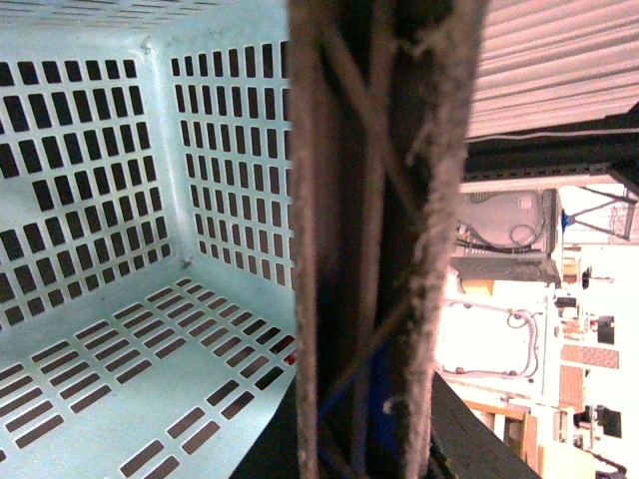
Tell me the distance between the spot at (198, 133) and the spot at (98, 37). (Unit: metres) 0.085
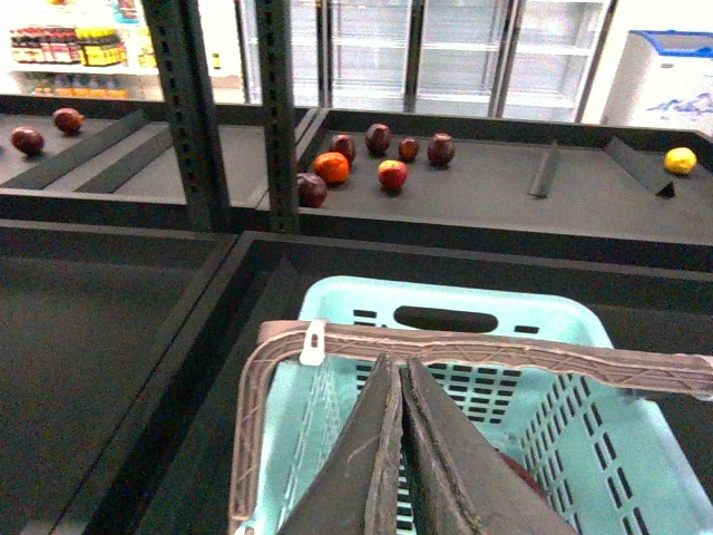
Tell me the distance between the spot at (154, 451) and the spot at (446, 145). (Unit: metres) 1.036
